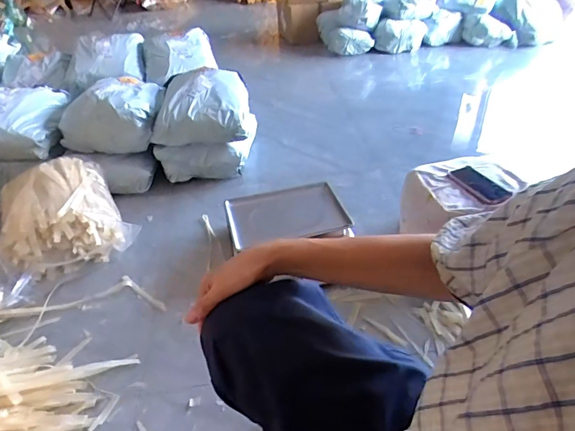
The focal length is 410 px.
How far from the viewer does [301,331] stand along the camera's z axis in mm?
472

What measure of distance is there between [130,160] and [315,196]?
66.8 cm

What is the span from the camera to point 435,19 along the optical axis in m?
2.387

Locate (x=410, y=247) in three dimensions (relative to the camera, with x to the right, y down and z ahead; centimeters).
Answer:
(13.9, 3.6, 46.3)

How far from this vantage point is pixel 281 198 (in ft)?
4.101

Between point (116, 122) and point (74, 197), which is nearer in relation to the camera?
point (74, 197)

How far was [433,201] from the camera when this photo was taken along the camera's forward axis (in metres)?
1.030

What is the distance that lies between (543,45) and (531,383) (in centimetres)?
274.4

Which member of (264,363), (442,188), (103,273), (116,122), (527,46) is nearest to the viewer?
(264,363)

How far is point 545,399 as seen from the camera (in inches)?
8.62

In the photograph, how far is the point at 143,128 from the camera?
1408 mm

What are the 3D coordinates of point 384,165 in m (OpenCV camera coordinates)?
(0.359, -0.183, 1.515)

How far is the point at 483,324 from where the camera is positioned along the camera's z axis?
0.295 meters

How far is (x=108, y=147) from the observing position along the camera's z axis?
4.733 ft

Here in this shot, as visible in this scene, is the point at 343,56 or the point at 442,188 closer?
the point at 442,188

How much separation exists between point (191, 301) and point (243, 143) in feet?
2.016

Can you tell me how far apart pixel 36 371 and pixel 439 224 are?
96.2cm

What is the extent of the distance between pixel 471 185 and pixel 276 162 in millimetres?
792

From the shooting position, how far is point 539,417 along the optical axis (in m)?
0.220

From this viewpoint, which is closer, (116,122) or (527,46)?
(116,122)

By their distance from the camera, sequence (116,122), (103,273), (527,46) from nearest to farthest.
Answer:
(103,273) → (116,122) → (527,46)

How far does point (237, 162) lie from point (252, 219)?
0.367 m

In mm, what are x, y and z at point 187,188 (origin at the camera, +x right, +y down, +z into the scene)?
(-365, -100, 1502)
